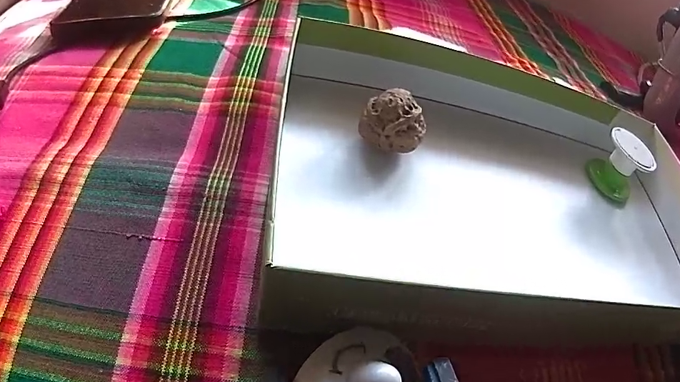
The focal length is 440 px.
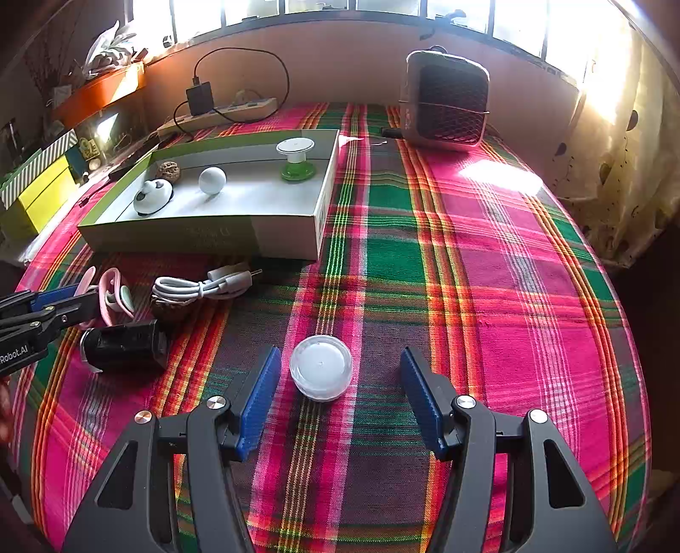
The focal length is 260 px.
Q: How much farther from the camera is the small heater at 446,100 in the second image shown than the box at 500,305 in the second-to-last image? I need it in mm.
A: 104
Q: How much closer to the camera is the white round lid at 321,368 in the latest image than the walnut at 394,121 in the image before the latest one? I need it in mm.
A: 71
